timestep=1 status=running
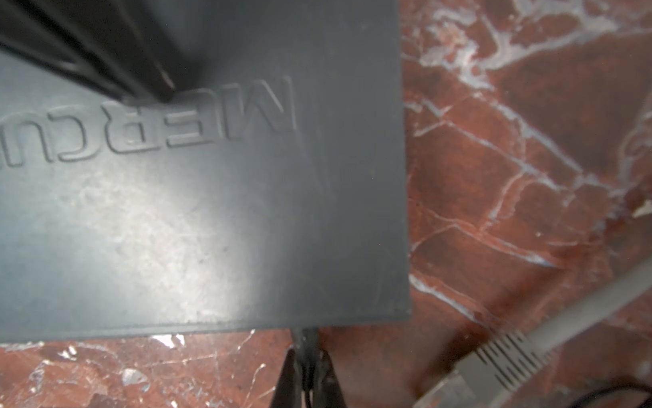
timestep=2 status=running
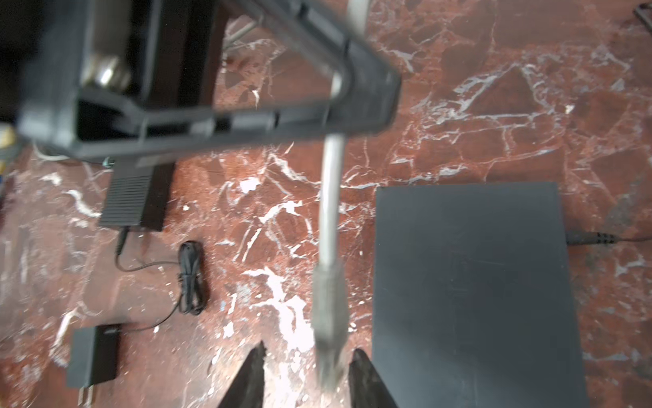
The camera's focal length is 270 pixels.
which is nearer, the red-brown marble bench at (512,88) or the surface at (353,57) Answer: Looks like the surface at (353,57).
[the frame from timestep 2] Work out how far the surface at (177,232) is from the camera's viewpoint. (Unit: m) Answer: Estimated at 0.272 metres.
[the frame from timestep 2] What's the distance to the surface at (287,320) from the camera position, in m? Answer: Estimated at 0.216 metres.
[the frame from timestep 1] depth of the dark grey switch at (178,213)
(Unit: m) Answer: 0.067 metres, roughly.
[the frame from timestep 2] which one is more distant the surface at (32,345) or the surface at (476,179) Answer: The farther one is the surface at (32,345).
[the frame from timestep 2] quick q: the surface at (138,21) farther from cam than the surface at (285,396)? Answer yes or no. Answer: No.
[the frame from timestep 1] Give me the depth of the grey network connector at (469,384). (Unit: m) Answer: Looks like 0.090 metres.
